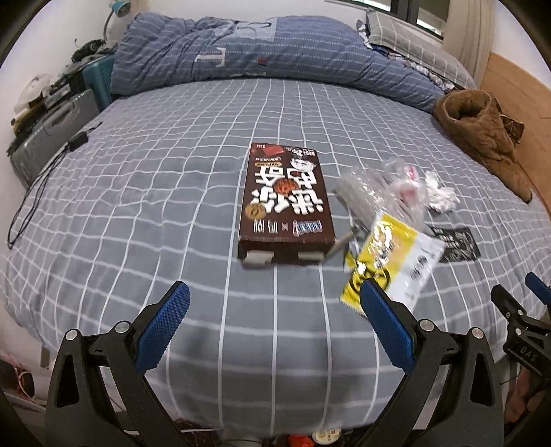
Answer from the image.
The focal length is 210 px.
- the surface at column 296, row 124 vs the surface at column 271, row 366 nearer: The surface at column 271, row 366.
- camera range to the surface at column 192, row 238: 23cm.
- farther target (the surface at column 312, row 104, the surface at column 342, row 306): The surface at column 312, row 104.
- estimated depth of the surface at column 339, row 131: 42cm.
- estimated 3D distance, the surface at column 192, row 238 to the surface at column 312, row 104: 51cm.
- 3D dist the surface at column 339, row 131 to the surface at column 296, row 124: 10cm.
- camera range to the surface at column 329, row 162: 33cm.
